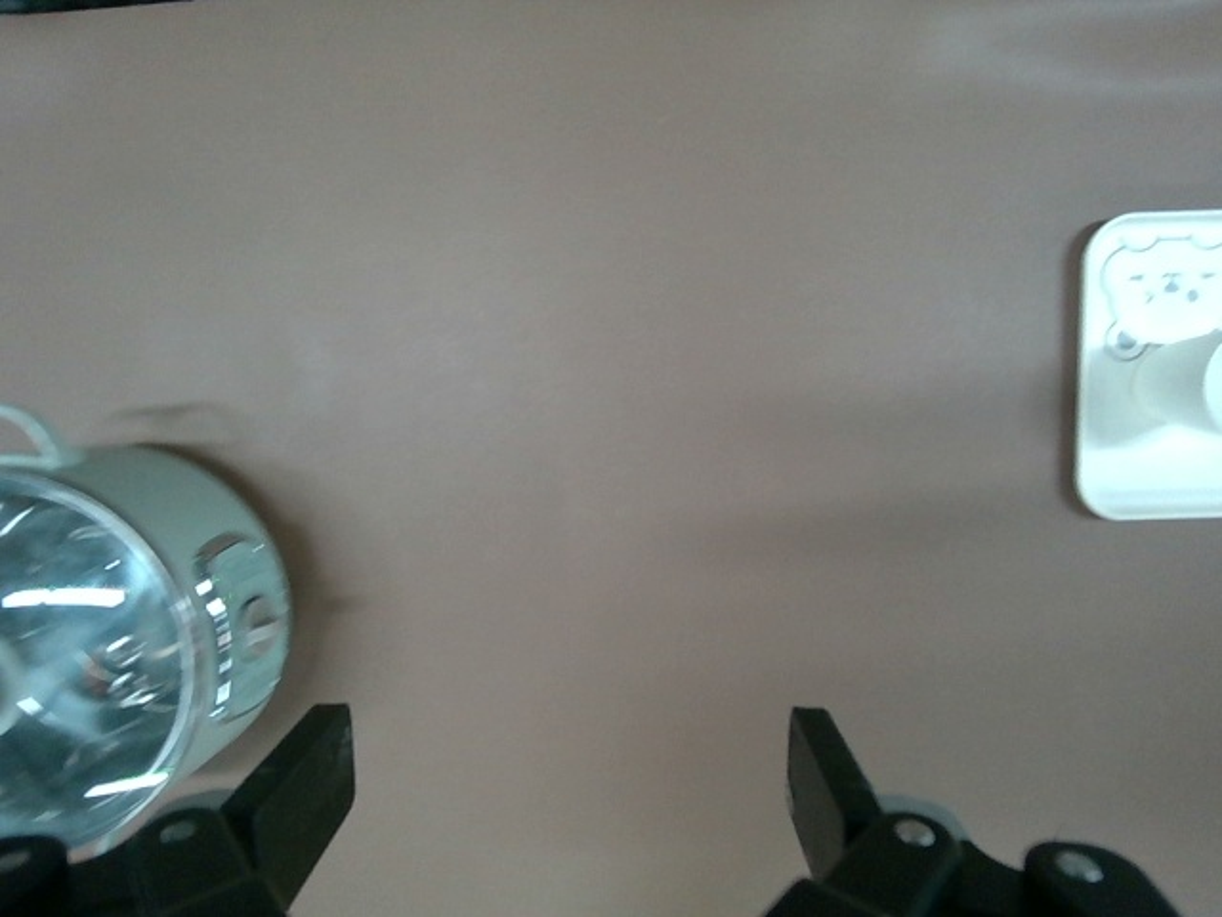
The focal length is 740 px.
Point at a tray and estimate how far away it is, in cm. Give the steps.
Pixel: (1117, 480)
Edges: (1147, 213), (1147, 518)
Apparent span = 518 - 213 = 305 px
Real span ~ 22.3 cm
Depth = focal length * real span / apparent span = 740 * 22.3 / 305 = 54.1 cm
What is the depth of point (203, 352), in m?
0.557
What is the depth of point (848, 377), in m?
0.549
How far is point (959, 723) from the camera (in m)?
0.571
